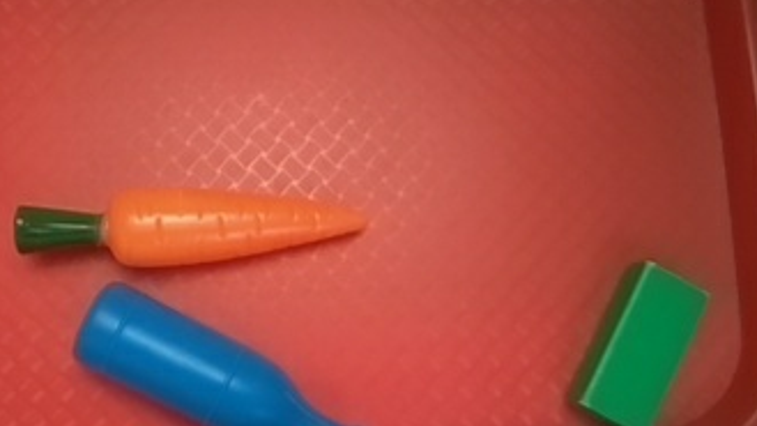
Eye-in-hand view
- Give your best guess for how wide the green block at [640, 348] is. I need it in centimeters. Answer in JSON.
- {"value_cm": 3.4}
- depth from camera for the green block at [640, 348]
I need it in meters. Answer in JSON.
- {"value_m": 0.288}
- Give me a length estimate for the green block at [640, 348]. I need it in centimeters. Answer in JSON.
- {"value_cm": 6.4}
